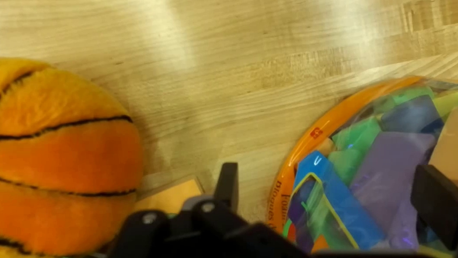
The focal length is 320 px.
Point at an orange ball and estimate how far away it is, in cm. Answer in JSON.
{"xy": [62, 157], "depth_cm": 17.7}
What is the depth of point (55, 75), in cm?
19.2
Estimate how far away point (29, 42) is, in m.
0.25
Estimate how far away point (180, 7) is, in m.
0.27
